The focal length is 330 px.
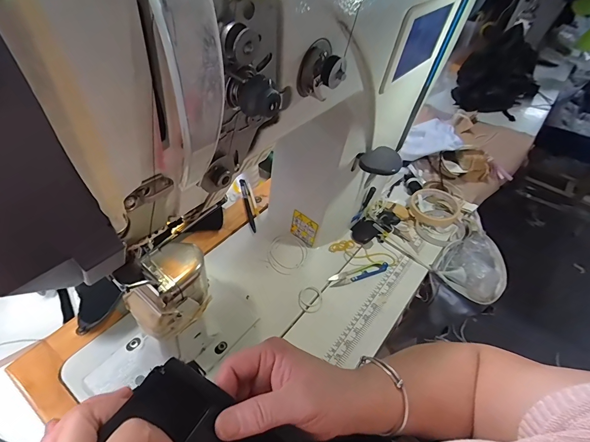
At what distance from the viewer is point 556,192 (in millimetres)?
1808

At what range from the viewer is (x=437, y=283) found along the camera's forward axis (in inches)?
22.07

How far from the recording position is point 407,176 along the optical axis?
2.323 ft

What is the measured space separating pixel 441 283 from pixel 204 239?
0.402 m

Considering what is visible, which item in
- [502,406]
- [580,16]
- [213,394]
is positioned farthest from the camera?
[580,16]

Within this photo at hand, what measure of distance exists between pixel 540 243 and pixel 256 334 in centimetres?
164.9

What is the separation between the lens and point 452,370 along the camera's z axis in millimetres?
332

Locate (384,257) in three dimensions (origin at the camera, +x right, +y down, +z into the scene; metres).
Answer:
(0.151, 0.062, 0.566)

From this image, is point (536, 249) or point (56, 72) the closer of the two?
point (56, 72)

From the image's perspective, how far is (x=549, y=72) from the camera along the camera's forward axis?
3.799 feet

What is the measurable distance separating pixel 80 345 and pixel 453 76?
116.0 centimetres

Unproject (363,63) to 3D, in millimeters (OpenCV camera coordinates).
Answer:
(59, -137, 290)

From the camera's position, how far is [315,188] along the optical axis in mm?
539

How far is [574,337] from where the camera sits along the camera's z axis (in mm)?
1284

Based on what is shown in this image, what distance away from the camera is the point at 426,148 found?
734 mm

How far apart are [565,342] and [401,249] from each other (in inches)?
44.77

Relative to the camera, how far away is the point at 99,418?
187mm

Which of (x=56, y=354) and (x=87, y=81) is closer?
(x=87, y=81)

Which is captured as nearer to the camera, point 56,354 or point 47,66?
point 47,66

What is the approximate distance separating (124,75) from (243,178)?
0.519 metres

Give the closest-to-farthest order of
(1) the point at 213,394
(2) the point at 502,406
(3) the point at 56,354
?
(1) the point at 213,394 → (2) the point at 502,406 → (3) the point at 56,354

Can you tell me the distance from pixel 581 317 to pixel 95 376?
1665 mm

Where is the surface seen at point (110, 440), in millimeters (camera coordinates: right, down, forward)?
(-94, 112, 171)
